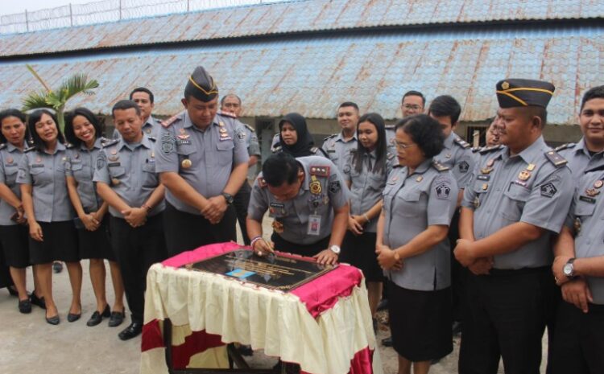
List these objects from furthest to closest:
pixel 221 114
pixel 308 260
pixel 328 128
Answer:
pixel 328 128 > pixel 221 114 > pixel 308 260

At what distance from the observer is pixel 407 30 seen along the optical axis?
367 inches

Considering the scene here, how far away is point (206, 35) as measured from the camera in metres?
11.2

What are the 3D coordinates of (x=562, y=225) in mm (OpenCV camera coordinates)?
(1172, 174, 2002)

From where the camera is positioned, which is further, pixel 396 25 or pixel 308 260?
pixel 396 25

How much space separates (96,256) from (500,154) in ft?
10.6

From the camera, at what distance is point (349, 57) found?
909 cm

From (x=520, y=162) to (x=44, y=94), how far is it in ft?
26.1

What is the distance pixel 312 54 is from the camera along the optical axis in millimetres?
9555

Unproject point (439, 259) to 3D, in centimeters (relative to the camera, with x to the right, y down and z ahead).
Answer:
(76, 40, 246)

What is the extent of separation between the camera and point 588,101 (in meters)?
2.10

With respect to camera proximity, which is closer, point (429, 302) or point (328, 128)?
point (429, 302)

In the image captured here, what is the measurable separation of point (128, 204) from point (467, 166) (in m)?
2.55

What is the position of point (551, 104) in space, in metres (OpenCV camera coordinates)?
(3.71, -1.23, 6.62)

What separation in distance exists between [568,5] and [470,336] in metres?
8.25

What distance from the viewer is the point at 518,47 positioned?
310 inches

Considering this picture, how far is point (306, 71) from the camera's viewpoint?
9117 millimetres

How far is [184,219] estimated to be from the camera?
308 centimetres

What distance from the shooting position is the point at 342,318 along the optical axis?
83.0 inches

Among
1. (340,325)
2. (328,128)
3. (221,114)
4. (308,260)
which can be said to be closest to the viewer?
(340,325)

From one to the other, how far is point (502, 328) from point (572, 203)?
67cm

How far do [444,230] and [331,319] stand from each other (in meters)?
0.79

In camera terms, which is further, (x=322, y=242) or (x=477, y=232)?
(x=322, y=242)
